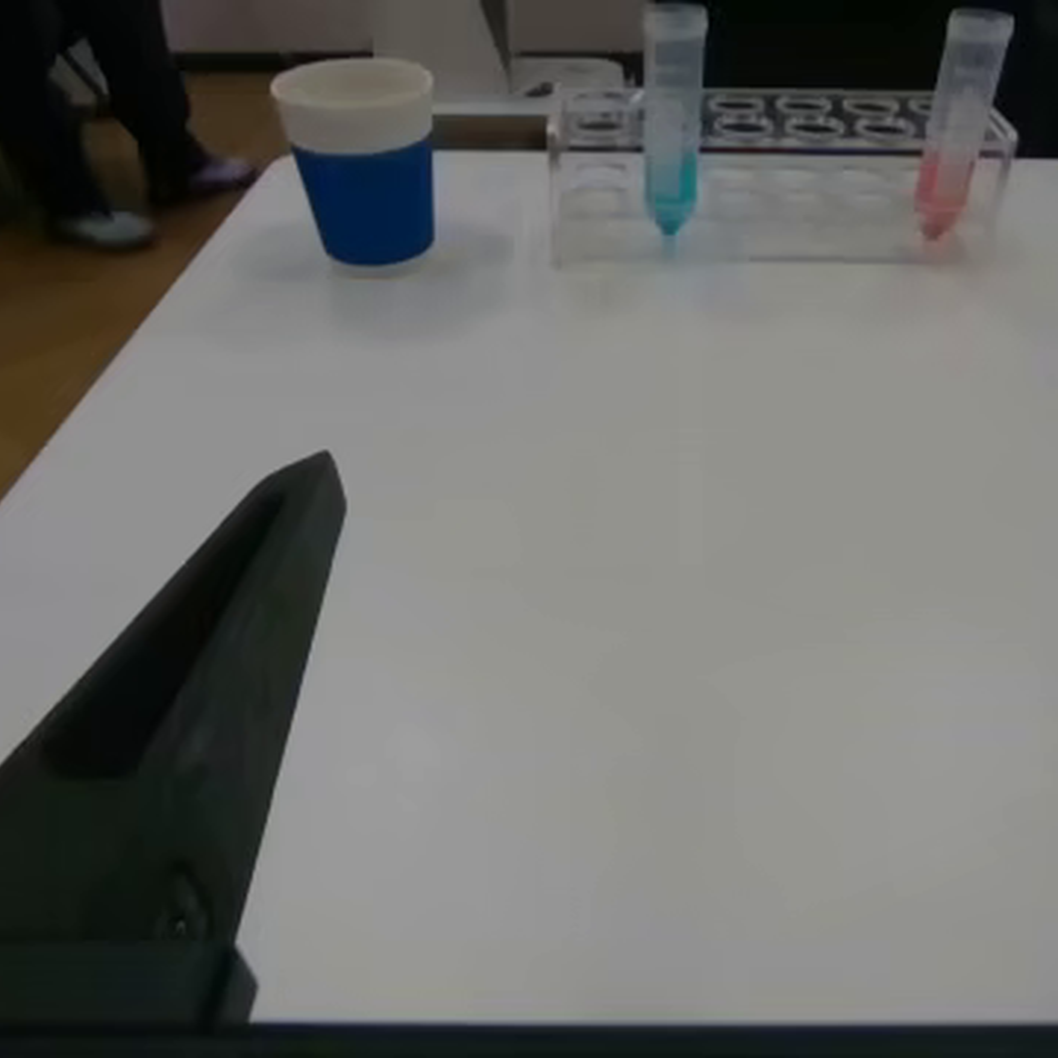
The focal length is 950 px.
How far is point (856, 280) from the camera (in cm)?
50.2
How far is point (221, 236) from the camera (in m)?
0.533
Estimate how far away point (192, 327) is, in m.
0.456
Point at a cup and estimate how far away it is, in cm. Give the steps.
Location: (365, 221)
Edge pixels: (350, 59), (355, 265)
Span in pixels = √((355 - 350)² + (265 - 59)²) = 206 px
True span ≈ 10.5 cm
Depth = focal length × true span / span in pixels = 950 × 10.5 / 206 = 48.4 cm
